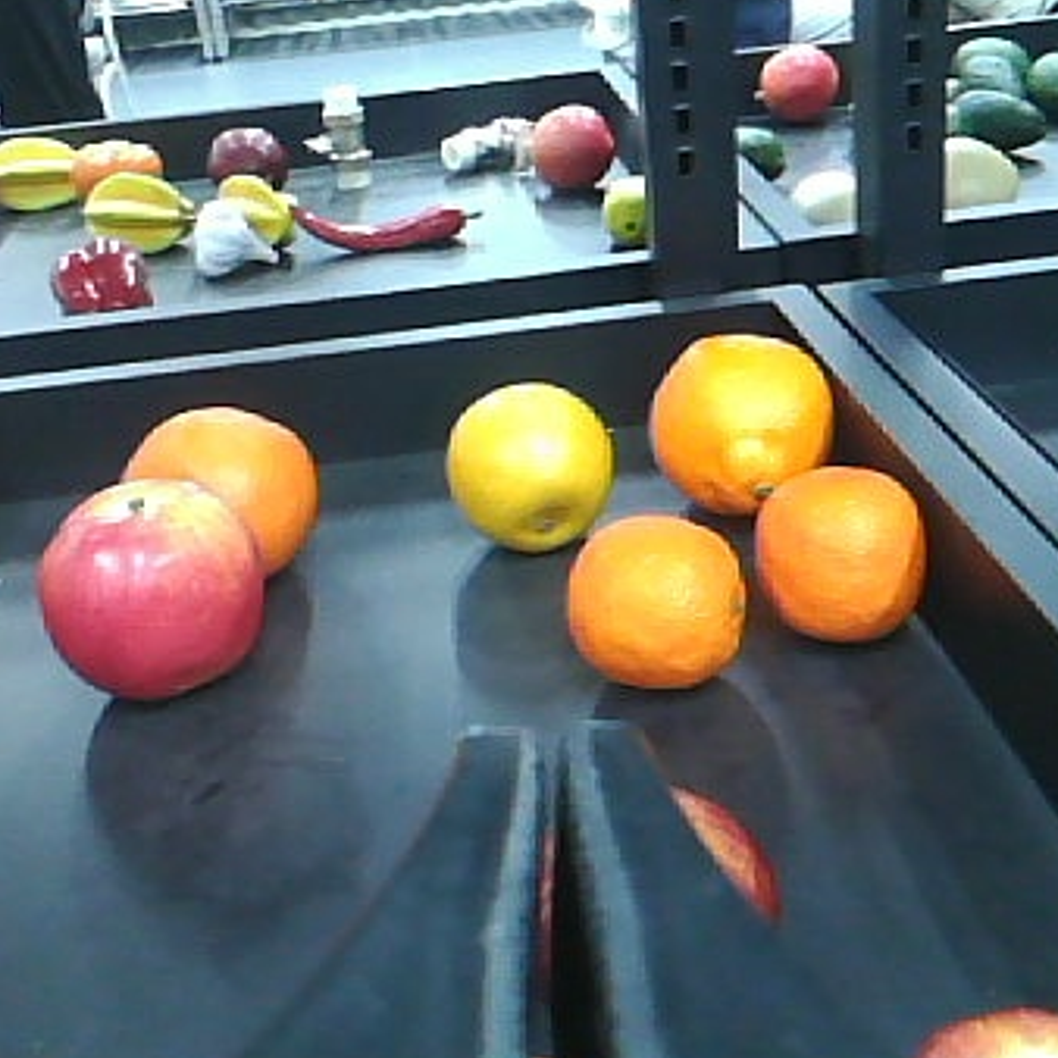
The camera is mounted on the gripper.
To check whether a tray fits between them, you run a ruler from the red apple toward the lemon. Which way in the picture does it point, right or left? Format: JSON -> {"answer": "right"}
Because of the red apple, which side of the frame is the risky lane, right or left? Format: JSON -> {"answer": "left"}
